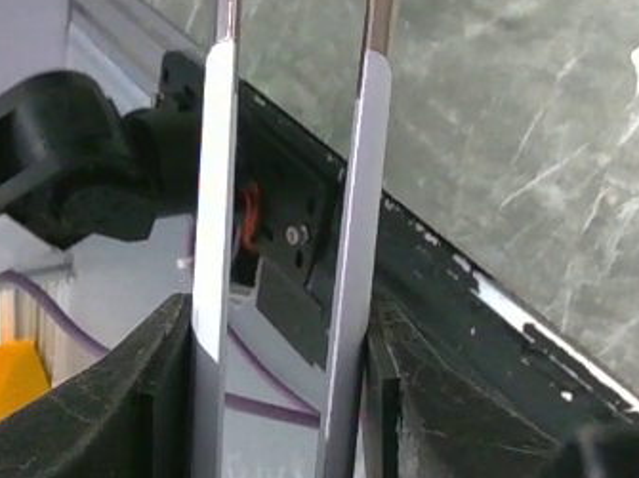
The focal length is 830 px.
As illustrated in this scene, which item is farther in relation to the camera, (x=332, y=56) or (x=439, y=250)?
(x=332, y=56)

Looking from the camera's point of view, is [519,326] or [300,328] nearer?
[519,326]

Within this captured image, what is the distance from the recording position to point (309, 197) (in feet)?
1.478

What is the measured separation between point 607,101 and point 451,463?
10.16 inches

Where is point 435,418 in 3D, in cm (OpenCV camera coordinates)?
(1.3, 1.9, 9.0)

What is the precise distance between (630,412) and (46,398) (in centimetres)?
27.1

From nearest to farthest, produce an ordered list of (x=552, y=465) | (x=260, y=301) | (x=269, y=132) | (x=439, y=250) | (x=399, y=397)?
1. (x=552, y=465)
2. (x=399, y=397)
3. (x=439, y=250)
4. (x=269, y=132)
5. (x=260, y=301)

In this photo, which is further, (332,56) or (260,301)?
(260,301)

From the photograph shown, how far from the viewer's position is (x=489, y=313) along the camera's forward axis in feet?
1.208

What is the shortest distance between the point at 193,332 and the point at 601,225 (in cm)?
22.5

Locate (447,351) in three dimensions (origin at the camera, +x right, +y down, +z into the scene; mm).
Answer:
(60, 53, 391)

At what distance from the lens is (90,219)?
0.432 m

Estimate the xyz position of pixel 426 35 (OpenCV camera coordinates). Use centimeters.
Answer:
(4.9, -9.3, 37.4)

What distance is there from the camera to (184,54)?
1.836 ft

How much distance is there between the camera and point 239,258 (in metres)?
0.518

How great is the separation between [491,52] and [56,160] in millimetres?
216

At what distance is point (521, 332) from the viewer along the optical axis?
0.355 meters

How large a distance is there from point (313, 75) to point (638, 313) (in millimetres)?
219

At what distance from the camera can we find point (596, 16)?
302mm

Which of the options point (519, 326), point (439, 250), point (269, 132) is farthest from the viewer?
point (269, 132)

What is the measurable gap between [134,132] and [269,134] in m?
0.077

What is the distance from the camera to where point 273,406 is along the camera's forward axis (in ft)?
1.705

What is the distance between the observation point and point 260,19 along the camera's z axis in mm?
482
